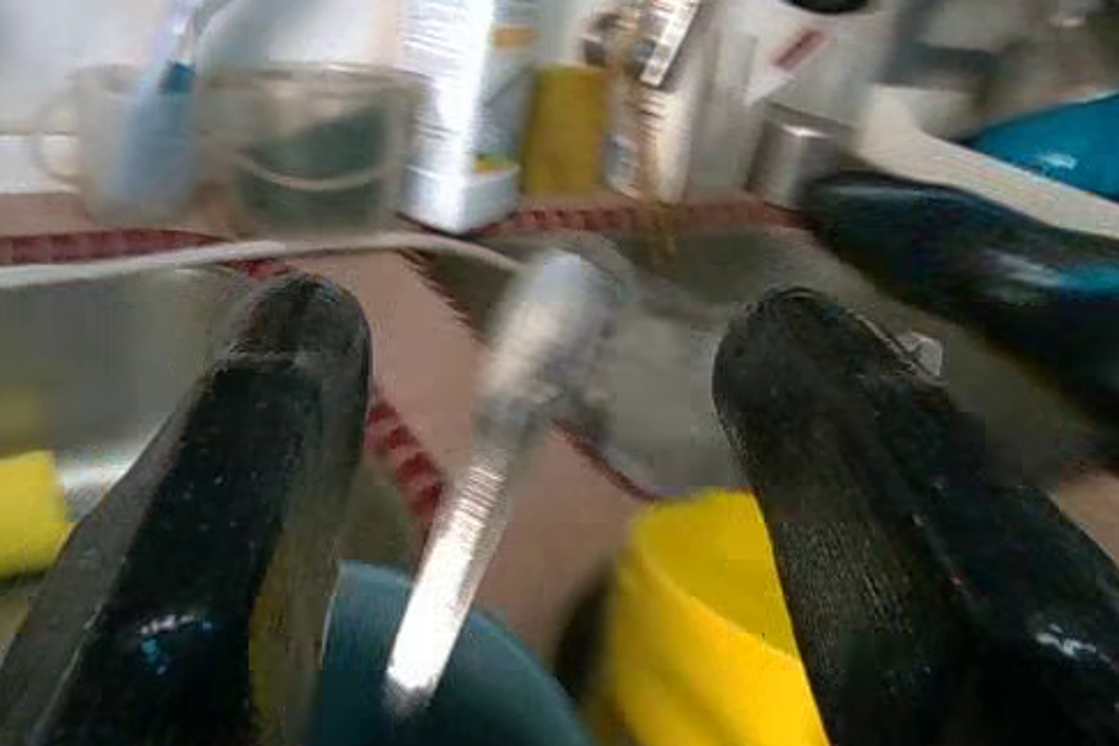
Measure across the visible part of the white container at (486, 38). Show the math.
Physical size ≈ 8.8 cm
Opposite edges: (398, 35), (539, 40)
Apparent size = sqrt((539 - 398)^2 + (40 - 35)^2) = 141 px
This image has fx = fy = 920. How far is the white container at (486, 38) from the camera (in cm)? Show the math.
Depth = focal length * physical size / apparent size = 920 * 8.8 / 141 = 57.4 cm
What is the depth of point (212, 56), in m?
0.569
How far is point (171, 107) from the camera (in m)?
0.506
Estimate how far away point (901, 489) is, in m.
0.068
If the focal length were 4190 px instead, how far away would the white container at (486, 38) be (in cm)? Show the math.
Depth = focal length * physical size / apparent size = 4190 * 8.8 / 141 = 261.5 cm
